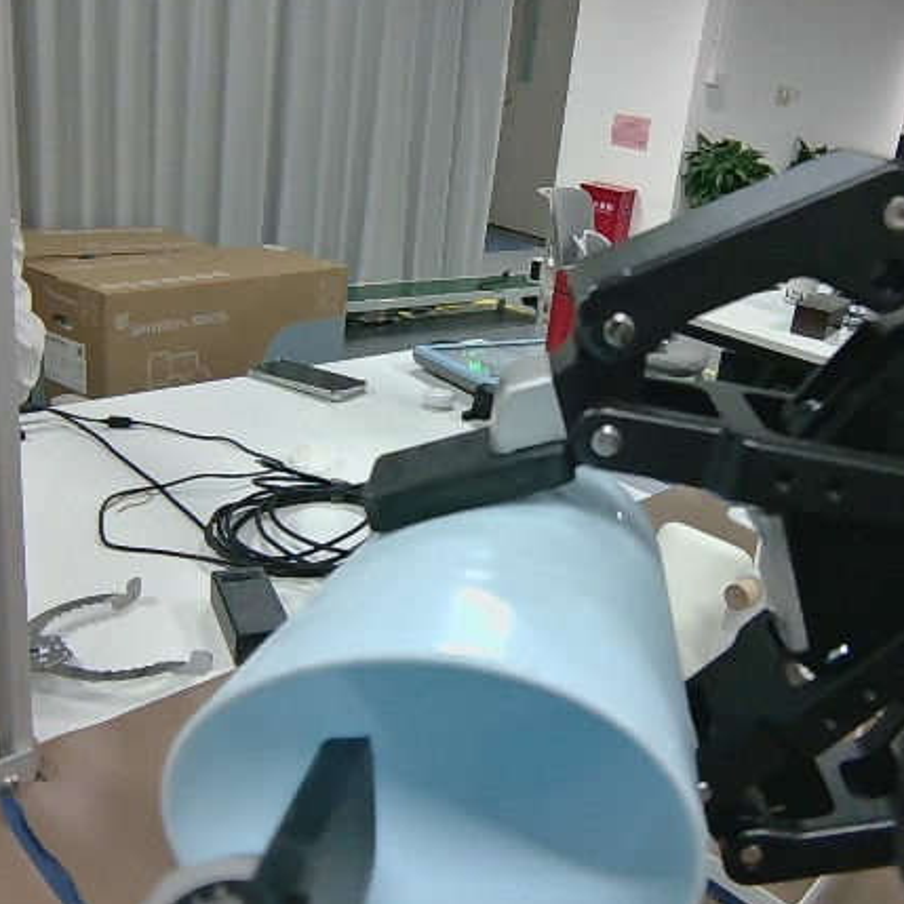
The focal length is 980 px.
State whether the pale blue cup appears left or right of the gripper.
That's left.

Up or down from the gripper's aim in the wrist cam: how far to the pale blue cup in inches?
You need 1.2 inches up.

